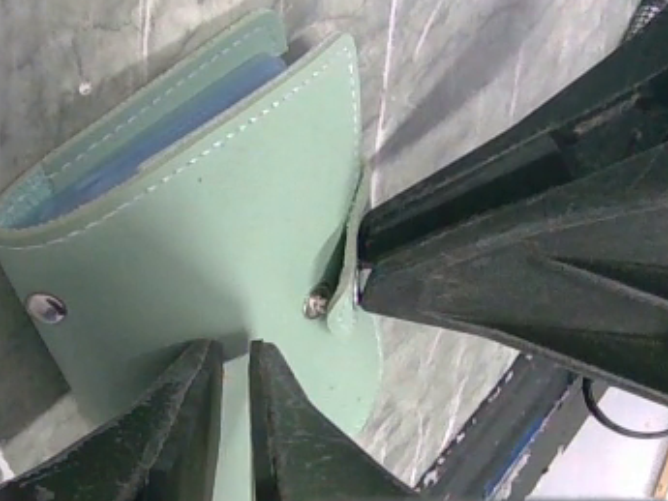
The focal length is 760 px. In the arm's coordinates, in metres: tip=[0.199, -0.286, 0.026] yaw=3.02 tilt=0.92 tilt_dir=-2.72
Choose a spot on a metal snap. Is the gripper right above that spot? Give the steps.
Metal snap: pixel (45, 306)
Where the gripper would land: (240, 350)
Gap right in the picture ≈ -0.038 m
Gap up in the picture ≈ 0.023 m
Picture right, in the arm's axes = (cos(yaw), sin(yaw)) = (cos(3.02), sin(3.02)) = (-0.993, 0.121)
Picture up, in the arm's axes = (-sin(yaw), cos(yaw)) = (-0.121, -0.993)
Move = gap right * picture right + gap up * picture up = -0.038 * (-0.993, 0.121) + 0.023 * (-0.121, -0.993) = (0.035, -0.027) m
Goal = tip + move = (0.199, -0.286) + (0.035, -0.027) = (0.234, -0.313) m
Length of the move = sqrt(0.035^2 + (-0.027)^2) = 0.044 m
Lined up (within 0.02 m)? 0.044 >= 0.02, so no
